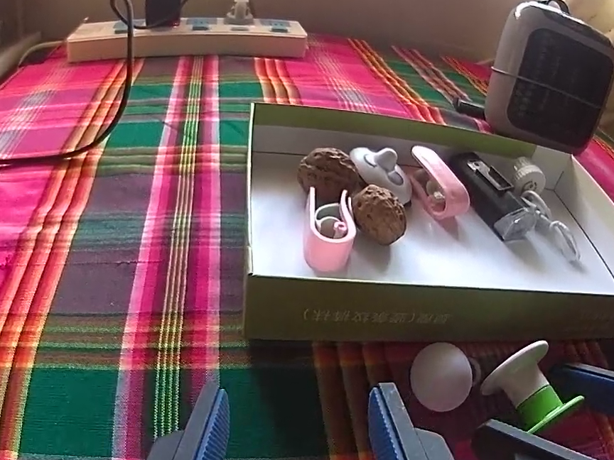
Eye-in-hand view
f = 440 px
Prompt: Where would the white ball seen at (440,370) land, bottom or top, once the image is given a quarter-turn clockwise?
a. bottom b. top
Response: a

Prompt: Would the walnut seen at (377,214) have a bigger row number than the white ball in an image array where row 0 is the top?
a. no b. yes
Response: a

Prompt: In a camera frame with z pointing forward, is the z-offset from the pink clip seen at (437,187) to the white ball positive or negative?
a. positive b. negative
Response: b

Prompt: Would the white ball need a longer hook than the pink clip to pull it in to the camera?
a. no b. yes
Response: a

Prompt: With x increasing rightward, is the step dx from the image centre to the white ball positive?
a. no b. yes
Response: b

